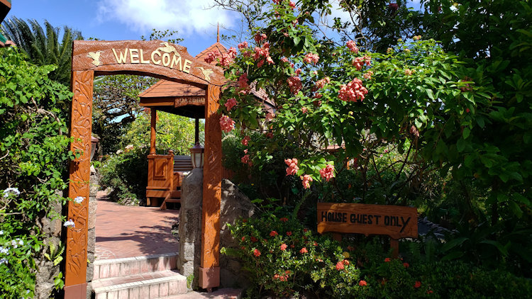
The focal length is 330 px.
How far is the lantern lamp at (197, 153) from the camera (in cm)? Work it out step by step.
Edge pixels: (196, 143), (197, 168)
Real span ≈ 36.3 cm
Span in the image = √((197 − 196)² + (168 − 143)²) = 25 px
Distance from the camera = focal length × real span ÷ span in the image = 330 × 36.3 ÷ 25 = 479.2 cm
